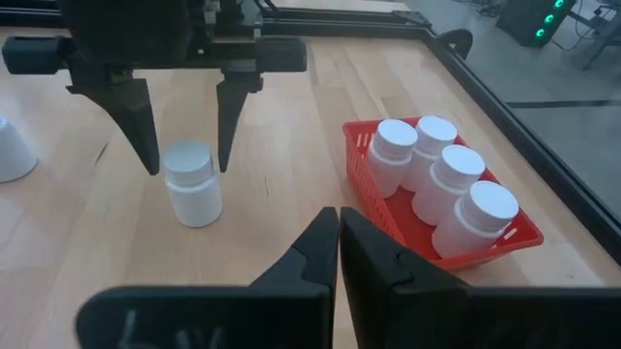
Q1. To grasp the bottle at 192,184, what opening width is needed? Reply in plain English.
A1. Maybe 4 centimetres.

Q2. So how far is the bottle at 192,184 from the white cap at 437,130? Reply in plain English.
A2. Roughly 22 centimetres.

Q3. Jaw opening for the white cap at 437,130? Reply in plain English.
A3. The white cap at 437,130: about 3 centimetres.

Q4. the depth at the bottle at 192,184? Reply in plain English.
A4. The camera is 24 centimetres from the bottle at 192,184.

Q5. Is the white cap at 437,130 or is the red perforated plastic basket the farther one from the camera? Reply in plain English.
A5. I think the white cap.

